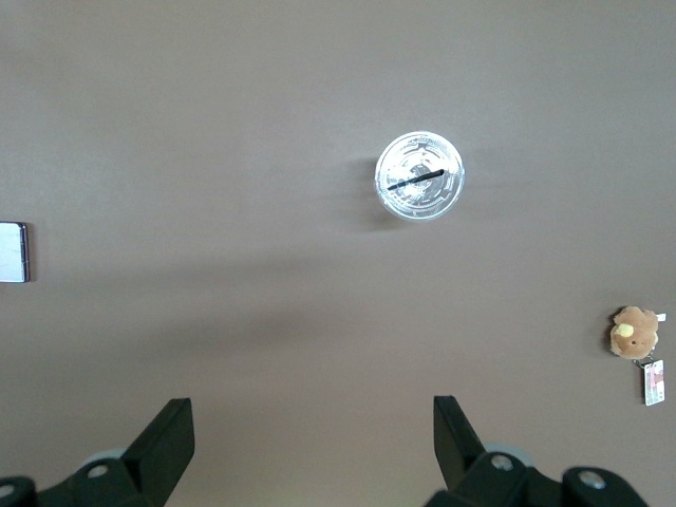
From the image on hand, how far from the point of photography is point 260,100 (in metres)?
0.564

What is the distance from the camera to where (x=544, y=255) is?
0.601m

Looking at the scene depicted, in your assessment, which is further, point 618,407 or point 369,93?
point 618,407

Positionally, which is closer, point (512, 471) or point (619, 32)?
point (512, 471)

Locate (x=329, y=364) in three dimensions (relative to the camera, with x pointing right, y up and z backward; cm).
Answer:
(-1.8, -16.6, -61.8)

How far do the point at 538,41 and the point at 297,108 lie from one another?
34.5 cm

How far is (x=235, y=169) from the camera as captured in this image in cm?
57.6

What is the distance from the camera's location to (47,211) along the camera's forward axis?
22.81 inches

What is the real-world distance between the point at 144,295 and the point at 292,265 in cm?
22.3

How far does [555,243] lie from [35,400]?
81.8 centimetres

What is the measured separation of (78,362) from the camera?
612mm

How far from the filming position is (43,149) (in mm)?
567

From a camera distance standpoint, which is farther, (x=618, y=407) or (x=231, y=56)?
(x=618, y=407)

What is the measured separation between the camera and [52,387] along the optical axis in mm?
616

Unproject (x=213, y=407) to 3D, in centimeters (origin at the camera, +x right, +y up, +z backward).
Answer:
(-19.5, -23.4, -62.5)

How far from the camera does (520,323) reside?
0.616m

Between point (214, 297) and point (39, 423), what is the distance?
342 millimetres
